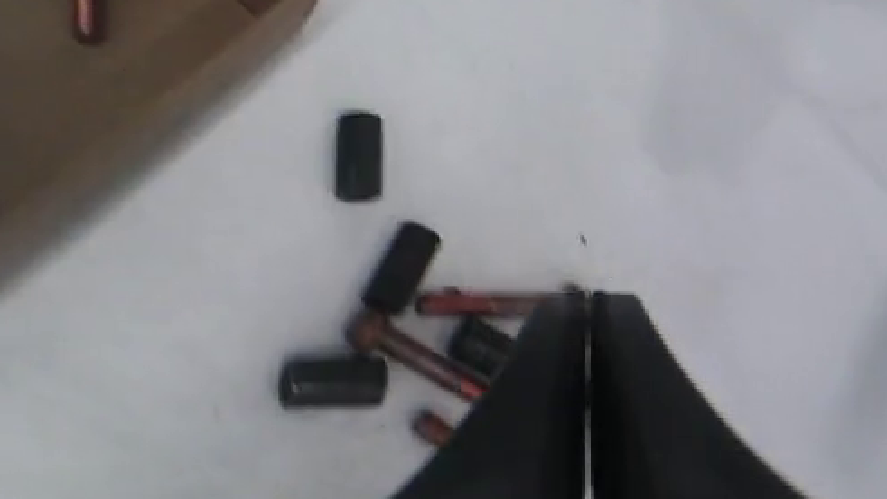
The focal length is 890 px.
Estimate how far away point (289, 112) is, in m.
0.345
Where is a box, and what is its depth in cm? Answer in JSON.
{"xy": [161, 134], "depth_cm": 29.4}
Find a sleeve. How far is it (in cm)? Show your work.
Position in the image: (358, 154)
Edges: (358, 111), (358, 201)
Apparent size = 201 − 111 = 90 px
Actual size ≈ 3.6 cm
Depth = focal length × actual size ÷ apparent size = 890 × 3.6 ÷ 90 = 35.6 cm
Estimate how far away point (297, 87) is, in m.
0.349
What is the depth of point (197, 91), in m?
0.284
